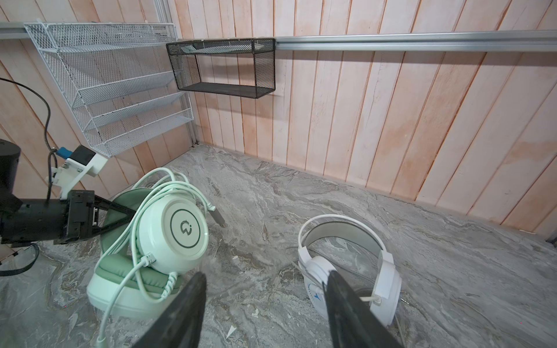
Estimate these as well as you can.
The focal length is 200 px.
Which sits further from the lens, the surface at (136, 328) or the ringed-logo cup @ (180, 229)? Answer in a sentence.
Between the ringed-logo cup @ (180, 229) and the surface at (136, 328), the greater distance from the camera belongs to the surface at (136, 328).
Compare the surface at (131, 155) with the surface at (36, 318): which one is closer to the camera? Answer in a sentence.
Comparing the surface at (131, 155) with the surface at (36, 318), the nearer to the camera is the surface at (36, 318).
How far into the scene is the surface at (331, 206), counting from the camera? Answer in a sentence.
The surface at (331, 206) appears at a camera distance of 56.1 centimetres.
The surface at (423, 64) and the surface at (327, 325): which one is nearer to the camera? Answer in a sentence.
In this photo, of the surface at (423, 64) and the surface at (327, 325), the one closer to the camera is the surface at (327, 325).
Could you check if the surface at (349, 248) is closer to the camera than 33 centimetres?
No
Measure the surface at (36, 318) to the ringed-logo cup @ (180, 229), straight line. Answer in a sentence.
A string stretched from the surface at (36, 318) to the ringed-logo cup @ (180, 229) would measure 39.0 centimetres.
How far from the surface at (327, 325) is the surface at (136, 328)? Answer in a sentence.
Between the surface at (136, 328) and the surface at (327, 325), the distance is 33.9 centimetres.
